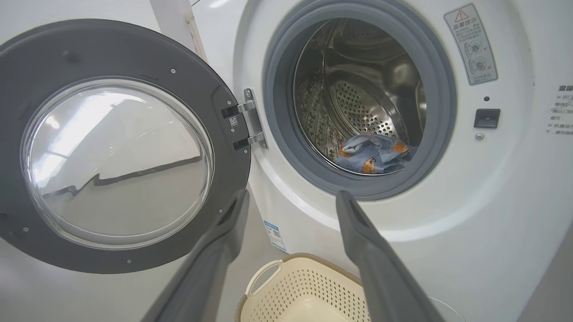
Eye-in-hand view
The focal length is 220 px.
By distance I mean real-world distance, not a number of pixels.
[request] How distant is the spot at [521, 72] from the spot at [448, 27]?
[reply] ~8.2 cm
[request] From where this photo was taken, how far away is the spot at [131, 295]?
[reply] About 67.6 cm.
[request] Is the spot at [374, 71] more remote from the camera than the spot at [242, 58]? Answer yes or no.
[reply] Yes
